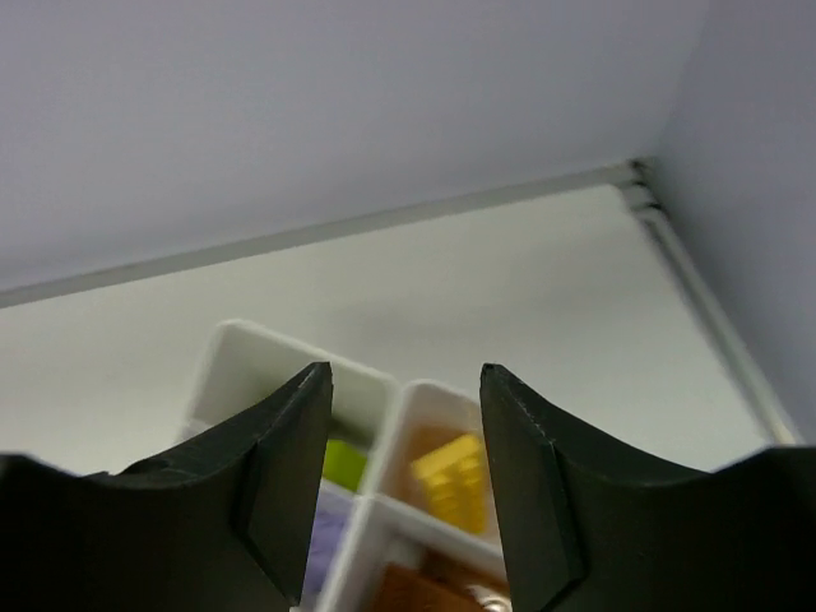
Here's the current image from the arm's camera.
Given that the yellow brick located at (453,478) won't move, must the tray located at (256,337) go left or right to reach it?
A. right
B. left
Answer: A
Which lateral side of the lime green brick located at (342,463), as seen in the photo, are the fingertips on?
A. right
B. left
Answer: A
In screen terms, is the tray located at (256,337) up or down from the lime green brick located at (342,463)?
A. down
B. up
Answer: B
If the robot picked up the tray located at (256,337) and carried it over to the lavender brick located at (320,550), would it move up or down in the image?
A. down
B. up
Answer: A
